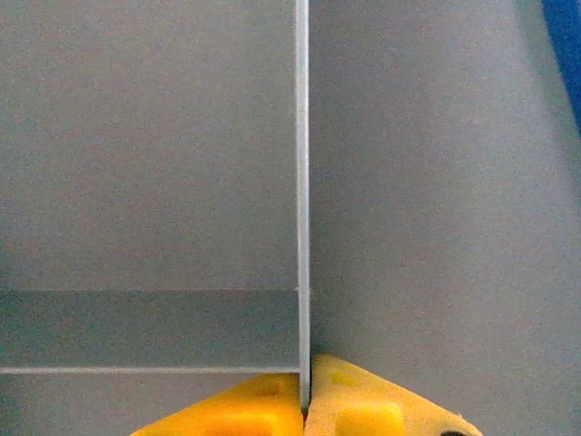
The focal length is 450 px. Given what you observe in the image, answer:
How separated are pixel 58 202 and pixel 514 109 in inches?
3.44

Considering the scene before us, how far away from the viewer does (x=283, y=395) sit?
74 mm

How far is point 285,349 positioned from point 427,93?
0.05 meters

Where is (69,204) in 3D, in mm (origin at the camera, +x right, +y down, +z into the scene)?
(-42, -2, 86)

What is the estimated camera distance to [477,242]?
8.6 cm

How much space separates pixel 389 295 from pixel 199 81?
0.06 m

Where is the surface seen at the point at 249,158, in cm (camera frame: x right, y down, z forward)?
(-0.7, -1.1, 8.2)

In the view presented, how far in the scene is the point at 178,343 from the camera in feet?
0.25

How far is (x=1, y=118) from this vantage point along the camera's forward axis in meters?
0.08

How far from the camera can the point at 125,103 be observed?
8.0 cm

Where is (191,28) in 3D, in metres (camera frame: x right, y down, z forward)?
(-0.017, -0.032, 0.075)

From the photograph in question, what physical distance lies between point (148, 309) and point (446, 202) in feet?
0.20

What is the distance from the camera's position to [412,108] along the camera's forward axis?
0.08 metres

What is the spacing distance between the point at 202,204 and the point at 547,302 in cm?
7.2

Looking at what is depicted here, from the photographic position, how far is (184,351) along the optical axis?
2.88 inches

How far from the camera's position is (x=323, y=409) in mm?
69

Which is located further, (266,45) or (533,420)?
(533,420)

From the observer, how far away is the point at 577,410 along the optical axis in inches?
3.77

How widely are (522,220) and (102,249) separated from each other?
0.268 ft
